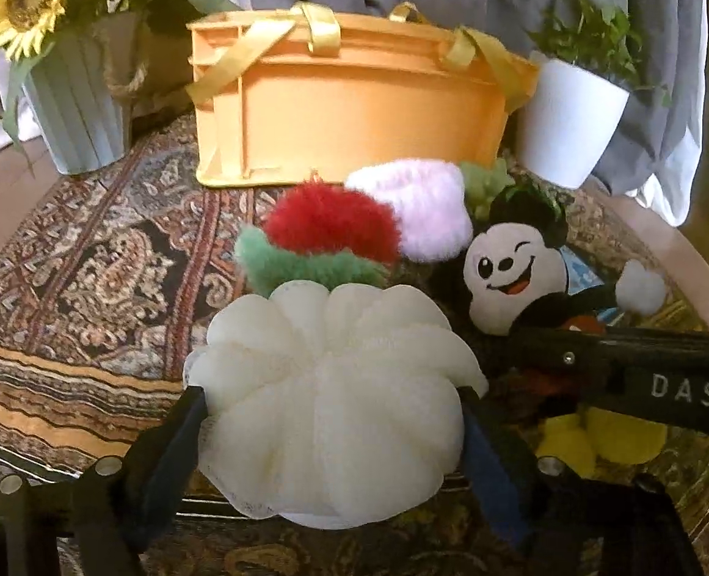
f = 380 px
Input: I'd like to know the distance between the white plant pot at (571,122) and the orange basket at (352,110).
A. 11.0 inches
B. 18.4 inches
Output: A. 11.0 inches
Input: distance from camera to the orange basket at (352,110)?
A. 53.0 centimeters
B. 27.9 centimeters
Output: B. 27.9 centimeters
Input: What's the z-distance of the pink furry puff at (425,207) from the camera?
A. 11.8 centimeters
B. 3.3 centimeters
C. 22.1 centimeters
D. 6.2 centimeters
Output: C. 22.1 centimeters
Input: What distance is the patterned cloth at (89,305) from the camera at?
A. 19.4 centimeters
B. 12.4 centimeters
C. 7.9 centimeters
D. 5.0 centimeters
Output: A. 19.4 centimeters
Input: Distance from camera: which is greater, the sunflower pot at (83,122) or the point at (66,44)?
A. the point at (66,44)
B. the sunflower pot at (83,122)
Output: B. the sunflower pot at (83,122)
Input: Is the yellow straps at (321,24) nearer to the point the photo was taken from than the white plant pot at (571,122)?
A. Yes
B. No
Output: A. Yes
